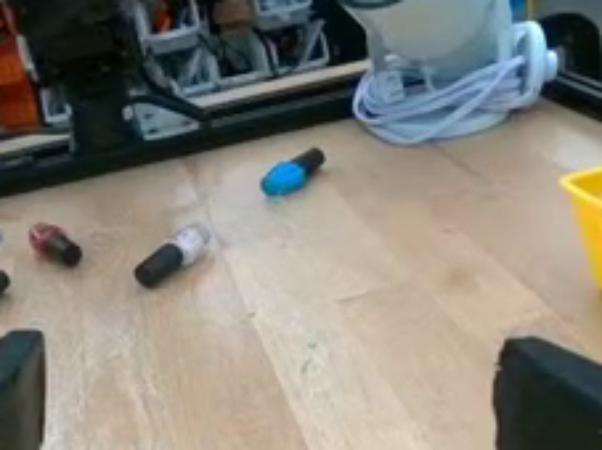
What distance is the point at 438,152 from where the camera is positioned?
0.669 m

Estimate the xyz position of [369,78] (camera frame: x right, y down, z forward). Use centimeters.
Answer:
(5.5, -12.5, 74.3)

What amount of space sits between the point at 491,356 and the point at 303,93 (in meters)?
0.452

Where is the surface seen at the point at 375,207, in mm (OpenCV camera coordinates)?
(47, -11, 587)

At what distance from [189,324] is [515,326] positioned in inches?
6.69

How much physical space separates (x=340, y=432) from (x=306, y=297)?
12.3 centimetres

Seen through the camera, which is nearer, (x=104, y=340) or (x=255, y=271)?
(x=104, y=340)

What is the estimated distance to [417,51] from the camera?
0.674 meters

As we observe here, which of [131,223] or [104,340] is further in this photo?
[131,223]

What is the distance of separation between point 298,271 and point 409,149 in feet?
0.656

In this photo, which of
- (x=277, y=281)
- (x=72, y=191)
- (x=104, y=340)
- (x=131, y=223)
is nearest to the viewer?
(x=104, y=340)

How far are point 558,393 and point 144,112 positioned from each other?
71.9cm

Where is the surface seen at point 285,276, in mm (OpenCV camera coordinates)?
(-11, 31, 515)

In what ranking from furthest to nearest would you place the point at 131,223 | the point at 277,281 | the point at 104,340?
the point at 131,223, the point at 277,281, the point at 104,340

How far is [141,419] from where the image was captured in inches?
15.71

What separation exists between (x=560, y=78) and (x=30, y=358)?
0.686 metres

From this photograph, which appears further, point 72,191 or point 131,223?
point 72,191

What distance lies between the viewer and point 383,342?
0.434 metres

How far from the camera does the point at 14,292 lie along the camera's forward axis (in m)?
0.546

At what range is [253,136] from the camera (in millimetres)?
765

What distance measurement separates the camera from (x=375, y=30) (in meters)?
0.671

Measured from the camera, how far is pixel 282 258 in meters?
0.537

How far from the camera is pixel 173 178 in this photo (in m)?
0.704
